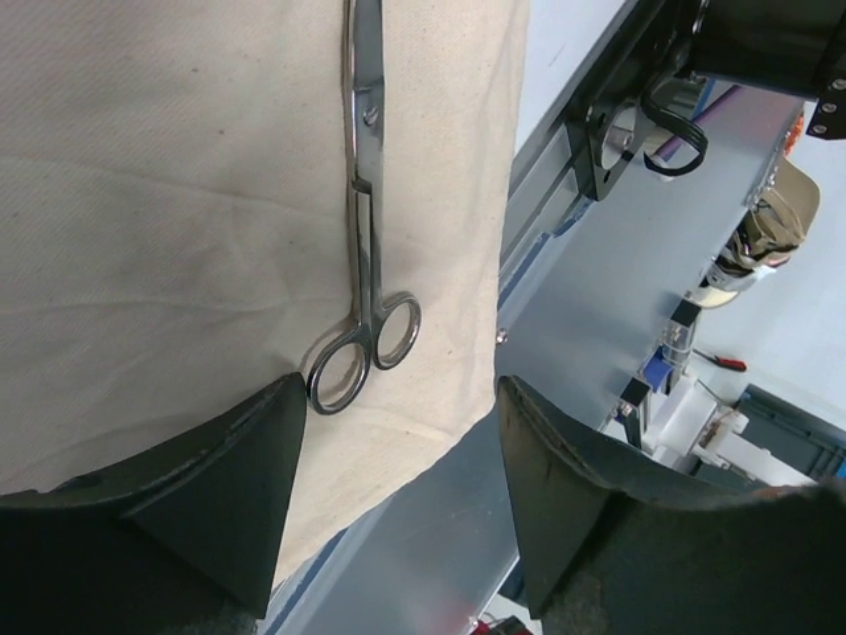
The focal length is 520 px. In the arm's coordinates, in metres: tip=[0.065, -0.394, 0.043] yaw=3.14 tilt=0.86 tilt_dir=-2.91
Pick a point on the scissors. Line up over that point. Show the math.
Scissors: pixel (364, 224)
Spot straight below the gripper: (352, 348)
Gap right in the picture ≈ 0.008 m
Gap up in the picture ≈ 0.040 m
Picture right, in the arm's axes = (cos(yaw), sin(yaw)) = (cos(3.14), sin(3.14)) = (-1.000, 0.002)
Picture up, in the arm's axes = (-sin(yaw), cos(yaw)) = (-0.002, -1.000)
Move = gap right × picture right + gap up × picture up = 0.008 × (-1.000, 0.002) + 0.040 × (-0.002, -1.000) = (-0.008, -0.040) m
Goal = tip + move = (0.065, -0.394) + (-0.008, -0.040) = (0.057, -0.434) m
Length of the move = √((-0.008)² + (-0.040)²) = 0.041 m
Lined up to begin with (within 0.02 m)? 0.041 ≥ 0.02, so no
